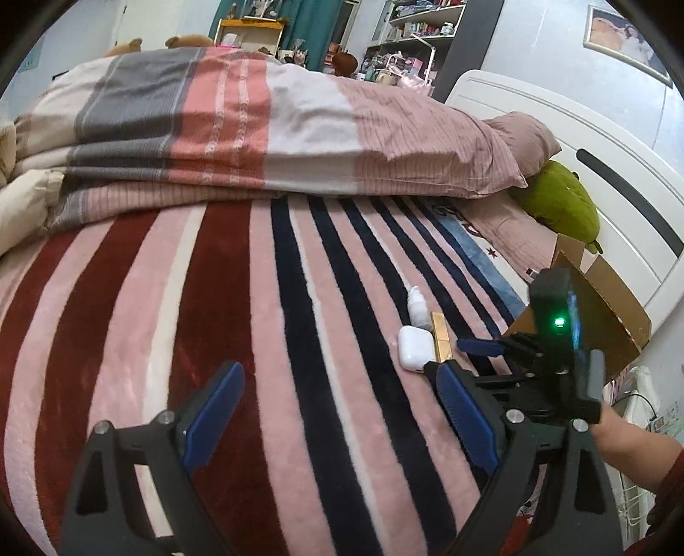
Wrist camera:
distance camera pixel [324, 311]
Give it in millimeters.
The camera is separated from pixel [324, 311] by 278 mm.
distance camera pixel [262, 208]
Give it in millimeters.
The camera is separated from pixel [262, 208] by 400 mm.
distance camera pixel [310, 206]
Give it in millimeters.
The camera is separated from pixel [310, 206] by 450 mm.
